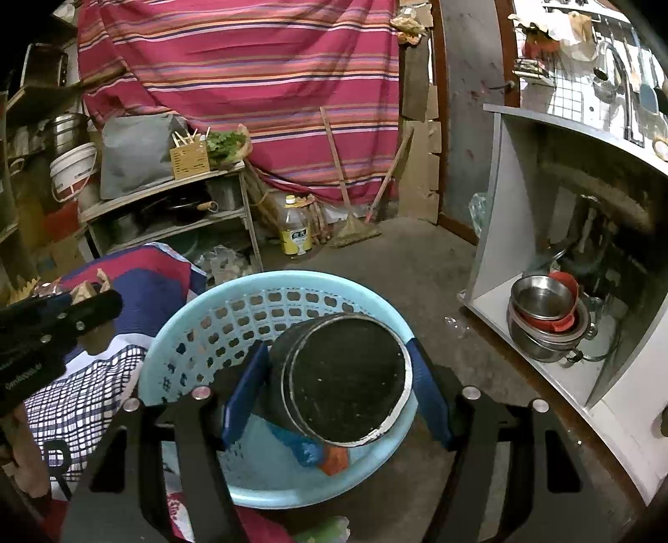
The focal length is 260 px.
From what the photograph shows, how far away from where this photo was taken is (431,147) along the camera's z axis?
142.4 cm

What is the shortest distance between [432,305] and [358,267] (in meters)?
0.42

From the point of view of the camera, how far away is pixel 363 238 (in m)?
1.47

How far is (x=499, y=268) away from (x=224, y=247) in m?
1.14

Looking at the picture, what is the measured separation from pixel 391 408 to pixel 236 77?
1435 millimetres

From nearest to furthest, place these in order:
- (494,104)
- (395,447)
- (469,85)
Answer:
(395,447) < (494,104) < (469,85)

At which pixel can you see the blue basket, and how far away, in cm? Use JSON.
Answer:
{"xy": [201, 334], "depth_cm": 25.9}

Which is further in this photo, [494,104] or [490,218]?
[494,104]

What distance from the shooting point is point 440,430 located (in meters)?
0.07

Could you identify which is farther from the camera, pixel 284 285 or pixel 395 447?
pixel 284 285

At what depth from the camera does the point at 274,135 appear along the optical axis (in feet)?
3.98

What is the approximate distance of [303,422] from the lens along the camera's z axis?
0.09 meters

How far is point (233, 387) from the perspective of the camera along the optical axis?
0.251ft

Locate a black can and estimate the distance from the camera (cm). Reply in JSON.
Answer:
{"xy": [342, 376], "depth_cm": 10.4}

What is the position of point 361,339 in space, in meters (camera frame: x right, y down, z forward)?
(0.011, 0.028, 0.109)

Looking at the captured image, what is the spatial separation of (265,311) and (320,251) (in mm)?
1085

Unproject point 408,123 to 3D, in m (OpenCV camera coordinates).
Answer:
(0.478, -0.985, 1.431)

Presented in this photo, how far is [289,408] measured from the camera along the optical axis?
0.300 feet

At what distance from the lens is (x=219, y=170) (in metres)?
0.83
